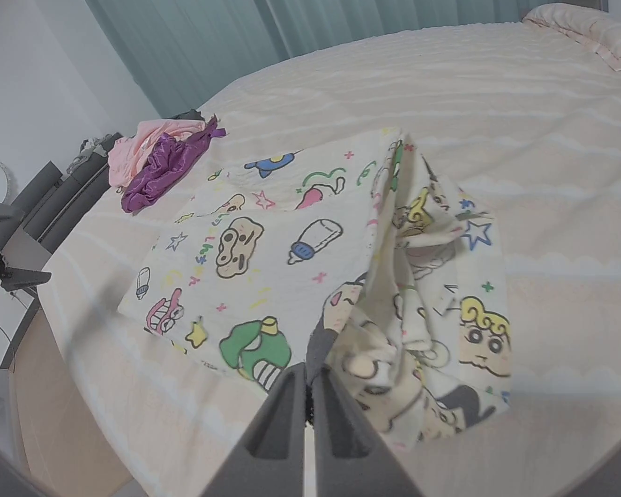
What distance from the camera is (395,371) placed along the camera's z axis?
8.9cm

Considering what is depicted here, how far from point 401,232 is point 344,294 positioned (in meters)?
0.06

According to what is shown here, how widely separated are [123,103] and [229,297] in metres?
2.65

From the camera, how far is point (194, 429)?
0.14 meters

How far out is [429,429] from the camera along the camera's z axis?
87mm

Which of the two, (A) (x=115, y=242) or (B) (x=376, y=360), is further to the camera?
(A) (x=115, y=242)

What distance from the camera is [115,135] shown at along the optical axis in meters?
1.72

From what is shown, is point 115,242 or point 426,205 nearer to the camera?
point 426,205

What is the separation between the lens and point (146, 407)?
0.514 feet

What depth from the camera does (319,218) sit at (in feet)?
0.50

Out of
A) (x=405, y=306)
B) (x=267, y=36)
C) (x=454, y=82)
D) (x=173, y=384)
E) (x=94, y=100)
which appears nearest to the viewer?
(x=405, y=306)

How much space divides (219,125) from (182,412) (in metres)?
0.65

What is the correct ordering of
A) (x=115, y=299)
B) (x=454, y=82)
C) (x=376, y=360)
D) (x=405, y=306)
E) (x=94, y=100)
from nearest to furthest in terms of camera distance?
(x=376, y=360)
(x=405, y=306)
(x=115, y=299)
(x=454, y=82)
(x=94, y=100)

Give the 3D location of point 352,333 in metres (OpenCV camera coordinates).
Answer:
(0.017, 0.033, 0.092)

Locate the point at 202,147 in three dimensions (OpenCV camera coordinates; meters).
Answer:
(-0.241, -0.224, 0.488)

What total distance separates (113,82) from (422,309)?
109.71 inches

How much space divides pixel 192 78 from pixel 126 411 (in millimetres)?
2236

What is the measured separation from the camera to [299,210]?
0.17 metres

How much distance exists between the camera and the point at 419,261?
15.6 cm

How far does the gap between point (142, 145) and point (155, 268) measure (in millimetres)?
526

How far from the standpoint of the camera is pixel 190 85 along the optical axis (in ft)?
5.41

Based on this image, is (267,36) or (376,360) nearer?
(376,360)

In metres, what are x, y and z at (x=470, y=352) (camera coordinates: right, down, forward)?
(0.086, 0.057, 0.112)
